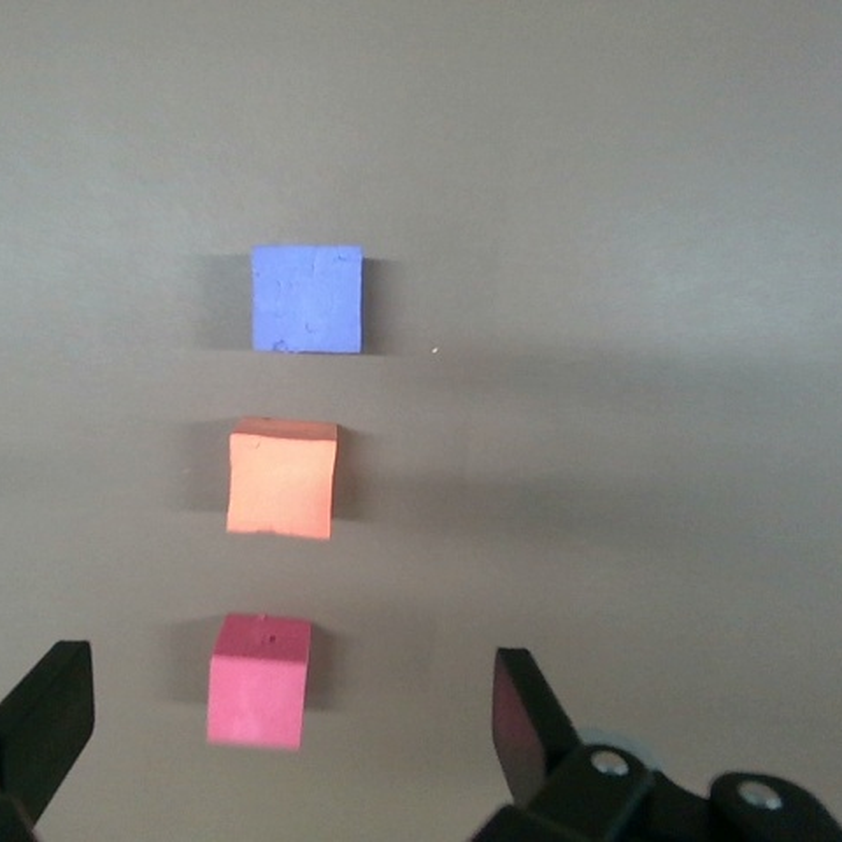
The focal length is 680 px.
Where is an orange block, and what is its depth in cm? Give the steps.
Location: (283, 460)
Edges: (231, 474), (333, 481)
Apparent size = sqrt((333 - 231)^2 + (481 - 474)^2) = 102 px
Physical size ≈ 6.0 cm
Distance = focal length * physical size / apparent size = 680 * 6.0 / 102 = 40.0 cm
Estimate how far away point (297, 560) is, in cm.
47.2
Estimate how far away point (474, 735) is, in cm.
49.5
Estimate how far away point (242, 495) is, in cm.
40.2
